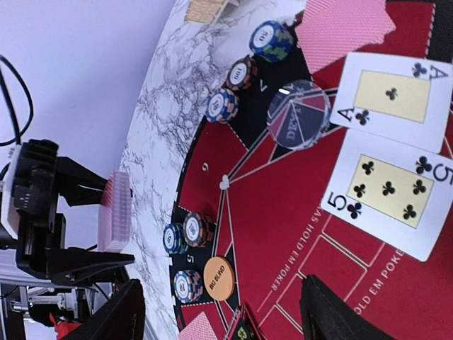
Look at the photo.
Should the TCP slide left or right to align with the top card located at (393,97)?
right
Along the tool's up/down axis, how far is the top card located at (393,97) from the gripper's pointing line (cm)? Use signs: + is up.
+7.2
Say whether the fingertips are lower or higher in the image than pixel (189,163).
lower
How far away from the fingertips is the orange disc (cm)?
15.9
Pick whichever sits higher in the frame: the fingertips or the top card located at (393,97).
the top card located at (393,97)
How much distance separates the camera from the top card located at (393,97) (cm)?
13.5
